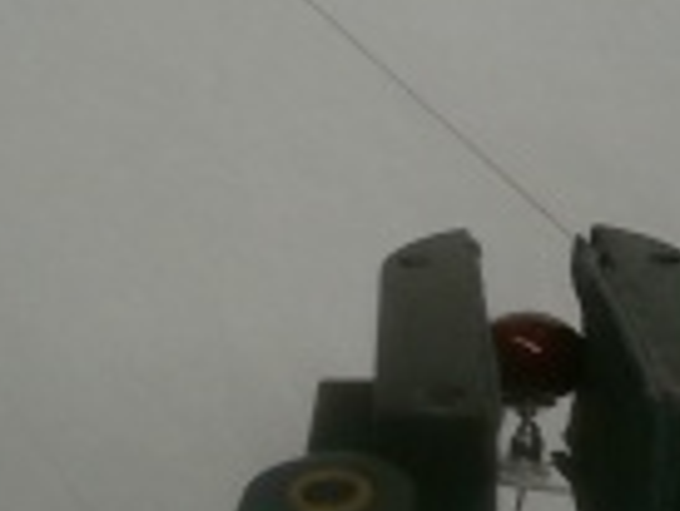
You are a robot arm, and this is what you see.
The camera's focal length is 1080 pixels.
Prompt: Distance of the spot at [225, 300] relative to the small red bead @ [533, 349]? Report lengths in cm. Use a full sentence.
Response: A string stretched from the small red bead @ [533, 349] to the spot at [225, 300] would measure 10.4cm.

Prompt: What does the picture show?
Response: A dark gripper with a small, shiny dark-red ball between its two jaws, in front of a plain grey background.

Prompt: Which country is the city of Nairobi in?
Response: Kenya

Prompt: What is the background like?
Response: It is a plain, pale grey surface with a thin dark line across it.

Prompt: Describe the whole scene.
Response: Two dark grey gripper jaws come in from the lower right, with a round, glossy dark-red object between them and a metallic bit just below it. A thin dark line runs diagonally across the plain, pale grey background. The picture is dim and a little blurry.

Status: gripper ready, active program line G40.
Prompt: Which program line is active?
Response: G40

